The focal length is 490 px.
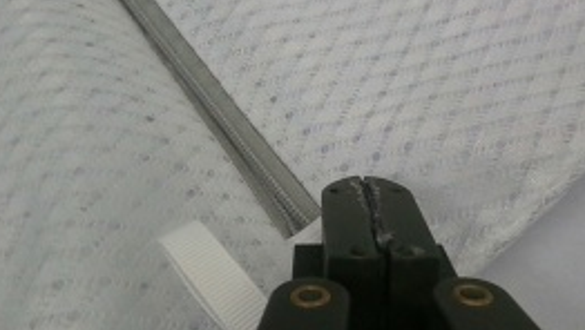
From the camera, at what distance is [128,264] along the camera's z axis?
100mm

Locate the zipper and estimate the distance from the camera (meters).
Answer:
(197, 81), 0.149 meters

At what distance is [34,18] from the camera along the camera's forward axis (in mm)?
160

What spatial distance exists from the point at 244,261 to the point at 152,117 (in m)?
0.05

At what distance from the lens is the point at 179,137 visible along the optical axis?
0.12 meters

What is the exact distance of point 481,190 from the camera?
0.306 feet

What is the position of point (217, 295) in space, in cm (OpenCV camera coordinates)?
(-1.4, 2.4, 9.0)

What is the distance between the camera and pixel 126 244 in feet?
0.34

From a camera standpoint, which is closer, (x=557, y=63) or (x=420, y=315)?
(x=420, y=315)

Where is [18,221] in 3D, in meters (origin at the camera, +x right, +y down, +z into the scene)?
(-0.059, 0.013, 0.110)

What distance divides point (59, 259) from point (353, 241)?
0.207 feet

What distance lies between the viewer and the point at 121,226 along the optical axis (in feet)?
0.34

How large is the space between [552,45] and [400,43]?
0.04 meters

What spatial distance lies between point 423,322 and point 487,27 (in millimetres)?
83

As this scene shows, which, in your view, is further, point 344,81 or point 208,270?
point 344,81

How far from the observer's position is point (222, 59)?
0.15 meters

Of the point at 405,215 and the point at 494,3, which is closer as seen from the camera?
the point at 405,215

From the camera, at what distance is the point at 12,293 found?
10.3cm
